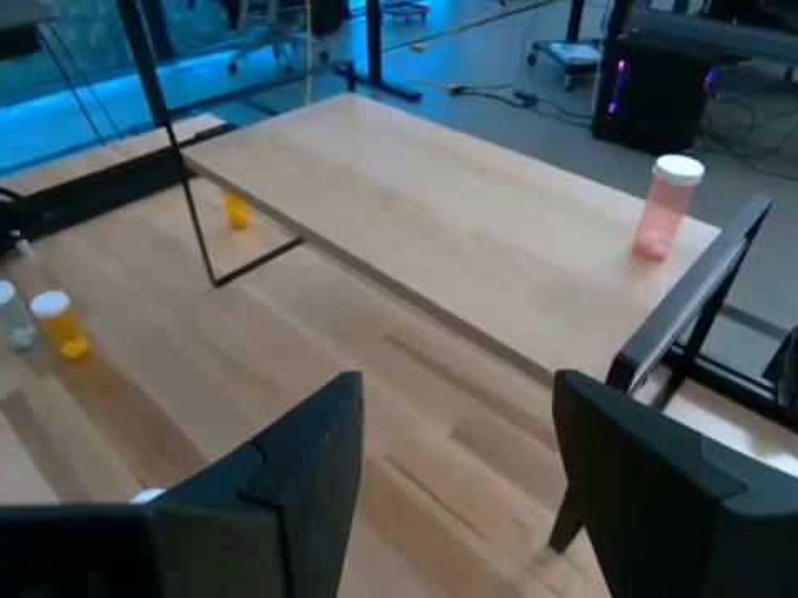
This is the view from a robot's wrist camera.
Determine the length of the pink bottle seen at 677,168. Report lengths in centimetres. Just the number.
6.6
